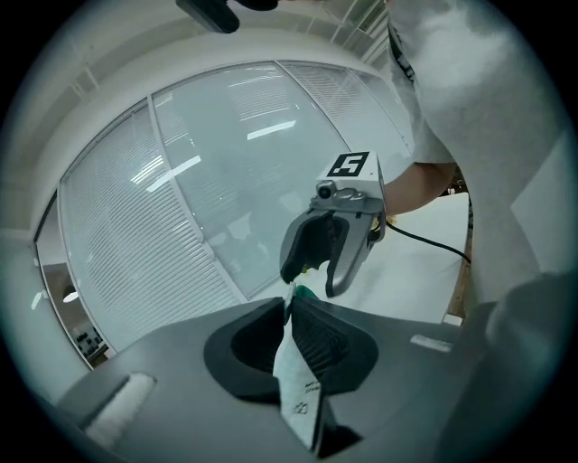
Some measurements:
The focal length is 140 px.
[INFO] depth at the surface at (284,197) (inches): 28.2
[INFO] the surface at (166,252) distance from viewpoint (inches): 21.0
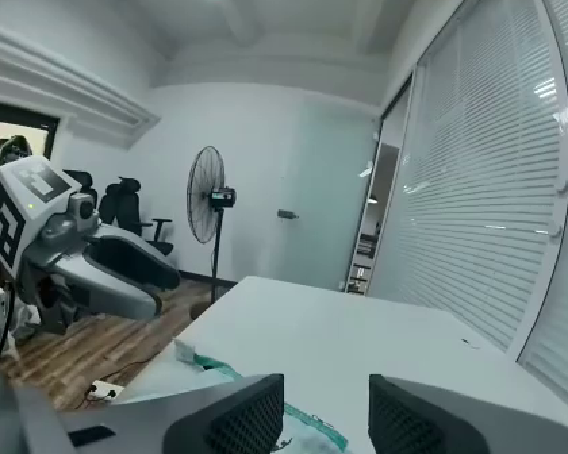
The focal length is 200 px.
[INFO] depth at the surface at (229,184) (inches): 96.8
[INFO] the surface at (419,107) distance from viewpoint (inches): 44.1
